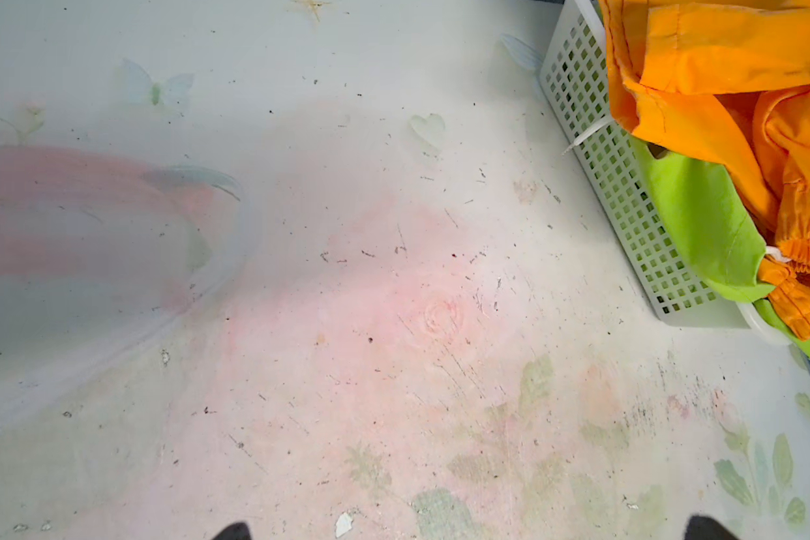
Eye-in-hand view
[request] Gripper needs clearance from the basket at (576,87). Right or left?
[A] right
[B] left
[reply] B
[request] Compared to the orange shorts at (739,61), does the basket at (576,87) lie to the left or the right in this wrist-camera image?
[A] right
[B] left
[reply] B
